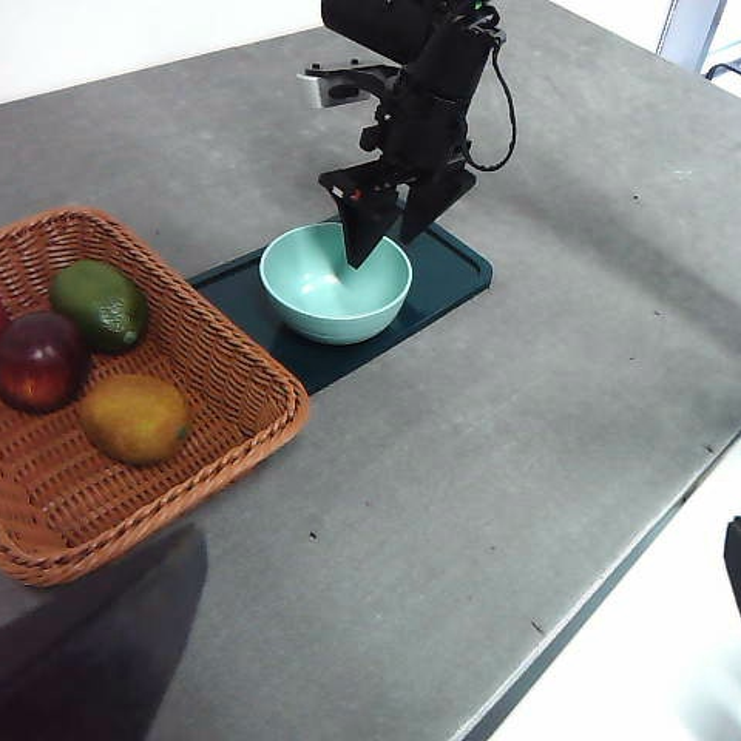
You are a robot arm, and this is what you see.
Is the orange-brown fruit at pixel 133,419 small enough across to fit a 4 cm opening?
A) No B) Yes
A) No
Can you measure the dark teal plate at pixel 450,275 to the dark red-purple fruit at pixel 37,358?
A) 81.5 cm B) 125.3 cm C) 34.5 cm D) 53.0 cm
C) 34.5 cm
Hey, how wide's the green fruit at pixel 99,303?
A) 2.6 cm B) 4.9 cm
B) 4.9 cm
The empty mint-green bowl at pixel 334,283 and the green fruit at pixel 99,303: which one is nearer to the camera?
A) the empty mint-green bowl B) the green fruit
B) the green fruit
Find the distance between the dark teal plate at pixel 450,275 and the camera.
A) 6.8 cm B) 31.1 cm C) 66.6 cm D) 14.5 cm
C) 66.6 cm
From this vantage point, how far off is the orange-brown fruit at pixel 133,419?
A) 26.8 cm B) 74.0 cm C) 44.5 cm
C) 44.5 cm
